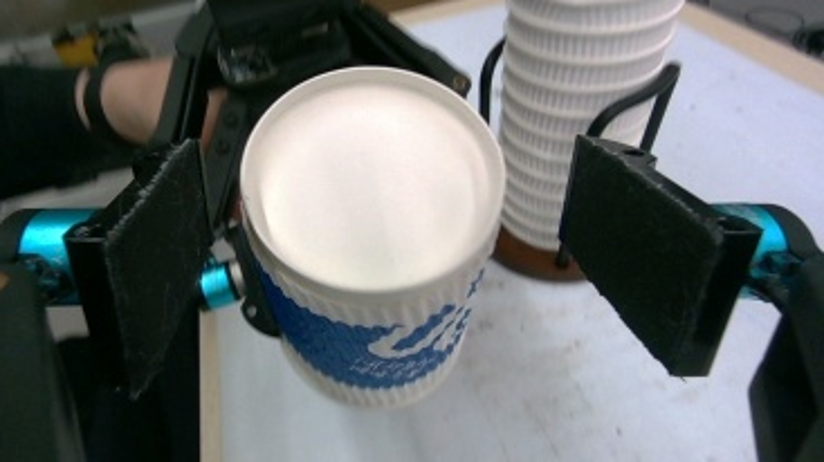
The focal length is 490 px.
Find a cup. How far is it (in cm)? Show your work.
Location: (373, 178)
Endpoints: (241, 192), (479, 271)
Size in pixels = √((479 − 241)² + (271 − 192)²) = 251 px
True size ≈ 5.7 cm
Distance from the camera = focal length × true size ÷ size in pixels = 490 × 5.7 ÷ 251 = 11.1 cm
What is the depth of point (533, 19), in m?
0.225
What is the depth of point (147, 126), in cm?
28.2
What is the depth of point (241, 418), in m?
0.271
